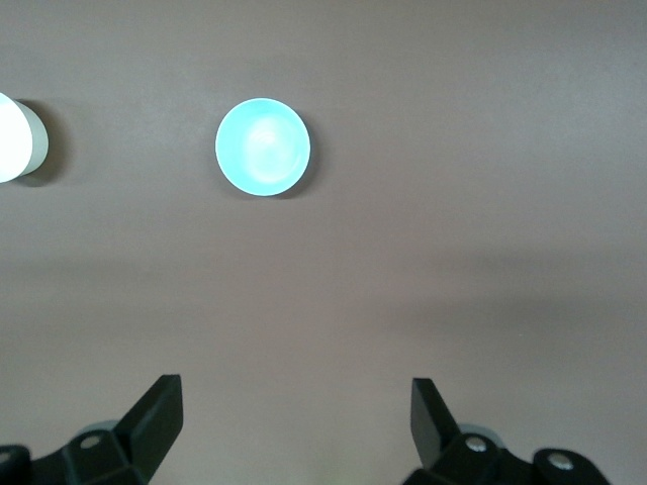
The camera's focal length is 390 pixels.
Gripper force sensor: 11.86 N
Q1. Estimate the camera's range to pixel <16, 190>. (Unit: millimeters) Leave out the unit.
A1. 551

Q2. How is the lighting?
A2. Soft, with gentle shadows

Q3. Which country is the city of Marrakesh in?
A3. Marrakesh is in Morocco.

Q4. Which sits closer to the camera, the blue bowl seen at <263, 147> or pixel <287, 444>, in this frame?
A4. blue bowl seen at <263, 147>

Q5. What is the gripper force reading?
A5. 11.86 N

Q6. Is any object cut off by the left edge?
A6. Yes, a white rounded object is cut off by the left edge.

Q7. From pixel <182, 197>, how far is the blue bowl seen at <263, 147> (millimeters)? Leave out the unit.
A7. 135

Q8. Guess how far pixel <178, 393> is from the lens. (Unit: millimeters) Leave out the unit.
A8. 147

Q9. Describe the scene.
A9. A plain greyish surface holds a round light-blue bowl or cup, with a white rounded object partly in view at the left edge. Two black gripper fingers reach in from the bottom corners. The rest of the surface is mostly empty.

